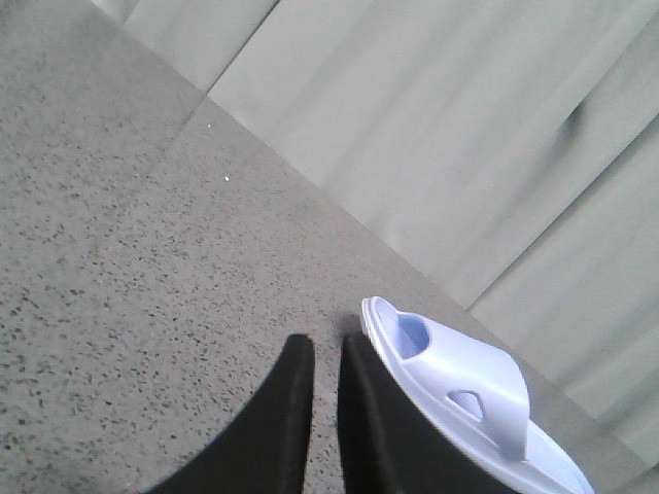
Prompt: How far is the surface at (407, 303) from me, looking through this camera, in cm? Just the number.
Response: 53.6

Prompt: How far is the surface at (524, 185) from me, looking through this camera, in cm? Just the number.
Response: 64.0

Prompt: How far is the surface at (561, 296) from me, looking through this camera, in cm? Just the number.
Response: 68.6

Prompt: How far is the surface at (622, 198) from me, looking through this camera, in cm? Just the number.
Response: 63.5

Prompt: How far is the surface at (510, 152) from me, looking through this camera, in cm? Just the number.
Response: 62.7

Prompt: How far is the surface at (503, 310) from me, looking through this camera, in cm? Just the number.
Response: 69.4

